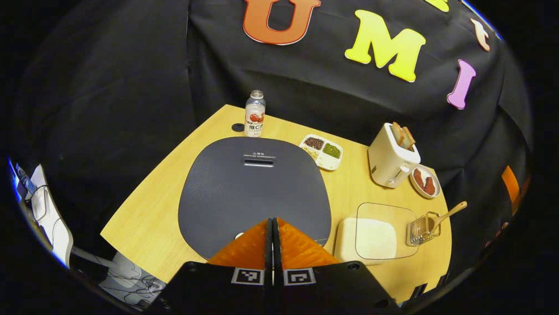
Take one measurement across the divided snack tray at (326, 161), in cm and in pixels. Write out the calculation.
True size ≈ 15.3 cm
Edge pixels: (301, 141), (340, 161)
Size in pixels = √((340 - 301)² + (161 - 141)²) = 44 px
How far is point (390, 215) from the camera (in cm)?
41.4
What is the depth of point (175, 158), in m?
0.478
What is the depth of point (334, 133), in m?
0.803
